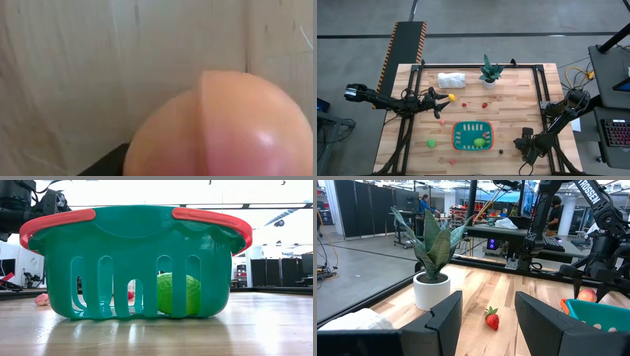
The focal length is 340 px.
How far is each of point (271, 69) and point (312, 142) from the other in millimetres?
32

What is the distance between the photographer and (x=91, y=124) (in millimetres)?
111

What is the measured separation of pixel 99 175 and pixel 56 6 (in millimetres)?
55

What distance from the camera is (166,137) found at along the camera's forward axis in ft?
0.260

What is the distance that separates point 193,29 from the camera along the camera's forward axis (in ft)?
0.349

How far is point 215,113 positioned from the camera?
0.253 ft

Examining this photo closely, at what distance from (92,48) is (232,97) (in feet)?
0.160

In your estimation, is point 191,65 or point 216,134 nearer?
point 216,134

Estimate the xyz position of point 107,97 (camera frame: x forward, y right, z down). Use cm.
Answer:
(10.9, -1.5, 0.3)

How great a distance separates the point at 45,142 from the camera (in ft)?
0.366

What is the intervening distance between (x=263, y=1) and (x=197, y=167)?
6.0 centimetres

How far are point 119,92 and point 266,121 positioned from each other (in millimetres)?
50

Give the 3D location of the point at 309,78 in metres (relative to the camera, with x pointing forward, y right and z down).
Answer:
(0.107, 0.050, -0.003)

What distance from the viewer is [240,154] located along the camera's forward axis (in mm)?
73

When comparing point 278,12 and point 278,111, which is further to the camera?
point 278,12

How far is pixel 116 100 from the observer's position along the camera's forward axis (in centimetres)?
10.9

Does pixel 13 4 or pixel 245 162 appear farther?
pixel 13 4

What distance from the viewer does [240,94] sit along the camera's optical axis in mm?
81

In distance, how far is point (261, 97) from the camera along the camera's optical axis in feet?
0.267

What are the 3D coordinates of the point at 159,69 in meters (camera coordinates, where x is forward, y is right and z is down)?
(0.108, 0.001, -0.006)

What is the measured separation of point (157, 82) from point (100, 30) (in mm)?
24
